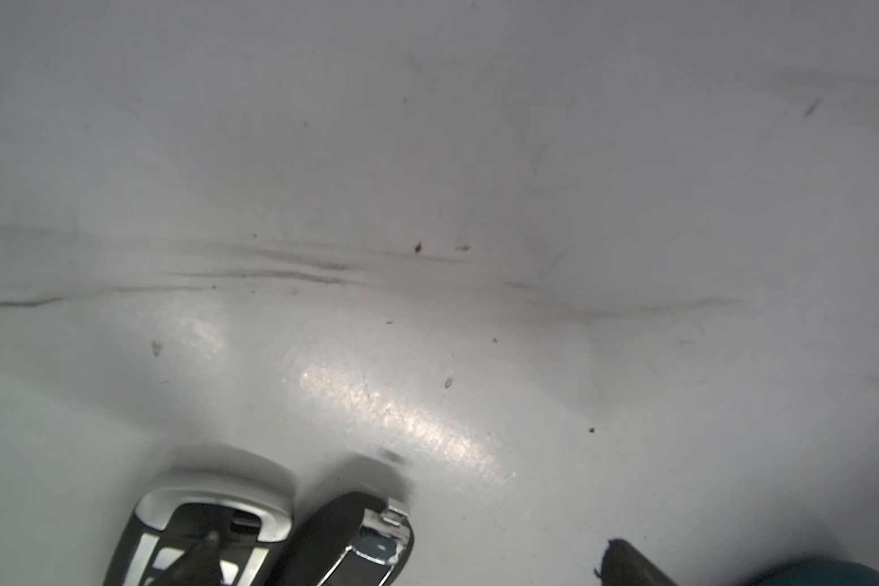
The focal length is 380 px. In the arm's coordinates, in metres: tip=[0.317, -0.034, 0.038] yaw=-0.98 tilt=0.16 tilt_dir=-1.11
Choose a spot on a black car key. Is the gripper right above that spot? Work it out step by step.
Black car key: at (345, 557)
Spot straight below the gripper: (385, 475)
Error right in the picture ≈ -0.014 m
Error up in the picture ≈ -0.011 m
Picture right, in the arm's axes = (cos(yaw), sin(yaw)) = (cos(-0.98), sin(-0.98)) = (0.557, -0.830)
Picture up, in the arm's axes = (-sin(yaw), cos(yaw)) = (0.830, 0.557)
Move = error right · picture right + error up · picture up = -0.014 · (0.557, -0.830) + (-0.011) · (0.830, 0.557) = (-0.017, 0.005) m
Target = tip + move = (0.317, -0.034) + (-0.017, 0.005) = (0.300, -0.029) m
Distance to move = √((-0.017)² + 0.005²) = 0.018 m
Lined up (within 0.02 m)? 0.018 < 0.02, so yes
